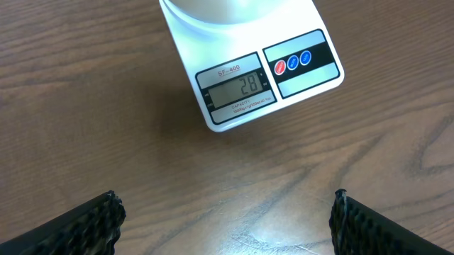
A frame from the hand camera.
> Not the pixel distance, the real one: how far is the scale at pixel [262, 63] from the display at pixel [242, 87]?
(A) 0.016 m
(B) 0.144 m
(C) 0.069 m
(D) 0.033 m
(D)
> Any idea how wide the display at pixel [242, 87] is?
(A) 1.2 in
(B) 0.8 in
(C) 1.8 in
(B)
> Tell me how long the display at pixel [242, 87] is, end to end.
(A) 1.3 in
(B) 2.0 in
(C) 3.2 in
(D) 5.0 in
(B)
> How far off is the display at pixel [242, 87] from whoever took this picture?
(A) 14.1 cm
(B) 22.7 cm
(B)
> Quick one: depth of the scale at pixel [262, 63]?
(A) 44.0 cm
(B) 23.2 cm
(B)
